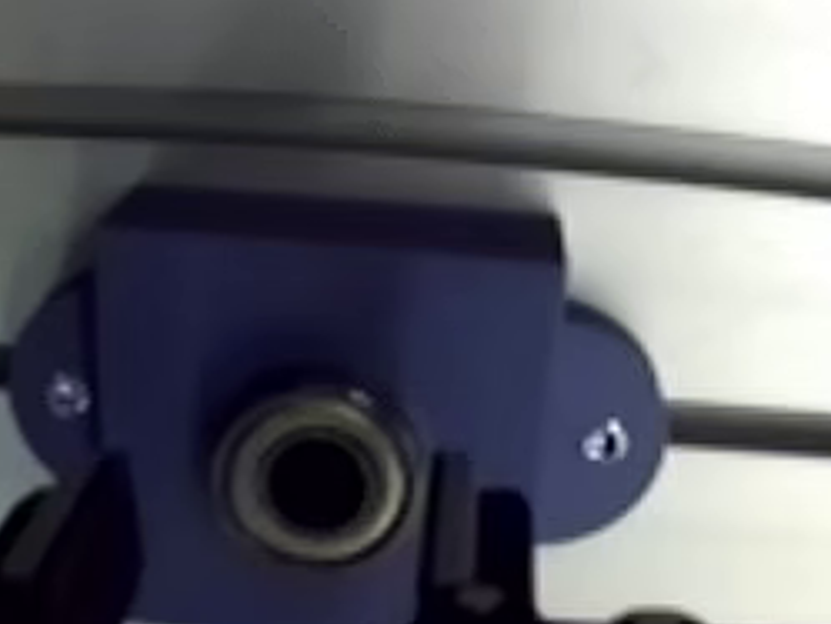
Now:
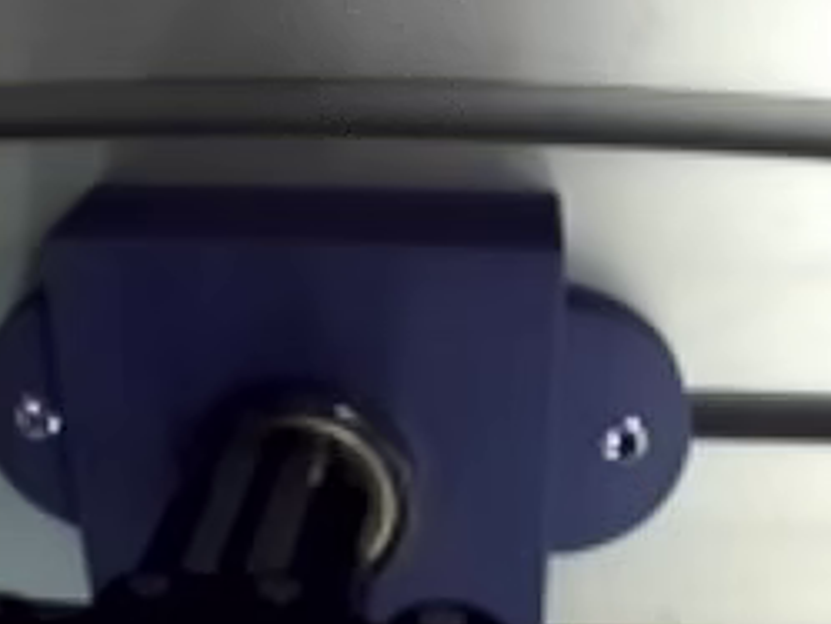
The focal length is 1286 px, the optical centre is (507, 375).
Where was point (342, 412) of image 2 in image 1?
[361, 400]
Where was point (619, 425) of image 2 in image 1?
[603, 428]
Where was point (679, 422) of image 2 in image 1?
[657, 428]
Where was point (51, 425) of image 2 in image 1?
[79, 405]
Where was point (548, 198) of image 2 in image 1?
[552, 220]
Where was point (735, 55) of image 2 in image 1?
[723, 99]
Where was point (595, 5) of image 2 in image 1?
[602, 48]
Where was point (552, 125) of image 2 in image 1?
[557, 153]
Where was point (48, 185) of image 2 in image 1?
[92, 181]
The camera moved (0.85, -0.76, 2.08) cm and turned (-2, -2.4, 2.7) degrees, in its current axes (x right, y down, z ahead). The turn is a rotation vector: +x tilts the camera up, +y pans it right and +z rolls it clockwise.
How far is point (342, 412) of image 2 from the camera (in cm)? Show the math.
Same point in image 1: (361, 400)
Lens distortion: small
Without the rotation = (361, 400) rotated by (2, 2.4, -2.7) degrees = (416, 361)
Disparity in x = 416 − 342 = 74 px
Pixels from centre = 416 − 507 = -91 px
Depth = (focal length × move right − pixels from centre × move ahead) / disparity = (1286 × 0.85 − (-91) × 2.08) / 74 = (1093.1 − (-189.28)) / 74 = 1282.38 / 74 = 17.3 cm
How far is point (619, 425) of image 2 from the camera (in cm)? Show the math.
Same point in image 1: (603, 428)
Lens distortion: small
Without the rotation = (603, 428) rotated by (2, 2.4, -2.7) degrees = (659, 377)
Disparity in y = 377 − 425 = -48 px
Pixels from centre = 377 − 375 = 2 px
Depth = (focal length × move down − pixels from centre × move ahead) / disparity = (1286 × (-0.76) − 2 × 2.08) / (-48) = (-977.36 − 4.16) / (-48) = -981.52 / (-48) = 20.4 cm
